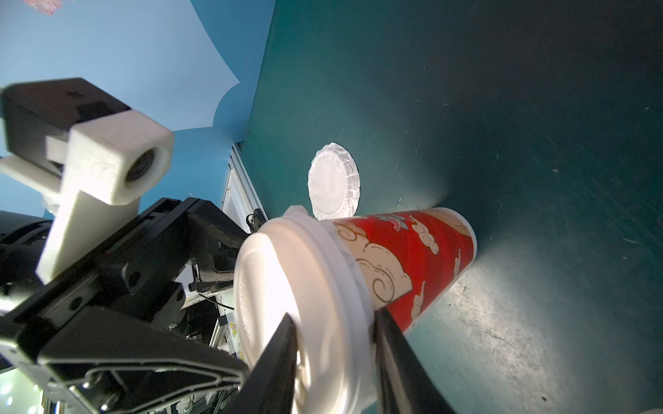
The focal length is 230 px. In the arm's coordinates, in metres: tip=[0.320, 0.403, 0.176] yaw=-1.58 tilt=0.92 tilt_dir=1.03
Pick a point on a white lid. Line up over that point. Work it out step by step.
White lid: pixel (335, 183)
Where the gripper would land: (462, 257)
Gap right in the image ~ -0.178 m
Gap up in the image ~ 0.055 m
Image right, in the arm's axes = (cos(yaw), sin(yaw)) = (cos(-1.58), sin(-1.58)) = (-0.009, -1.000)
Image up, in the arm's axes = (-sin(yaw), cos(yaw)) = (1.000, -0.009)
Move = gap right * image right + gap up * image up = -0.178 * (-0.009, -1.000) + 0.055 * (1.000, -0.009) = (0.057, 0.178) m
Target = tip + move = (0.320, 0.403) + (0.057, 0.178) = (0.377, 0.581) m
Length of the move = sqrt(0.057**2 + 0.178**2) = 0.187 m
Already lined up (within 0.02 m)? 0.187 >= 0.02, so no
